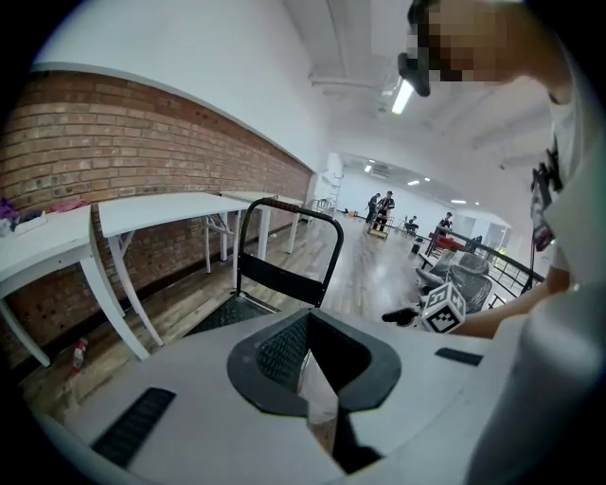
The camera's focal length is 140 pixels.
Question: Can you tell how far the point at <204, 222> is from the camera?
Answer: 106.6 cm

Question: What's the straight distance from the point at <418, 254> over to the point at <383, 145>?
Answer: 321.1 cm

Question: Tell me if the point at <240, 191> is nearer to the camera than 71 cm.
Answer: no

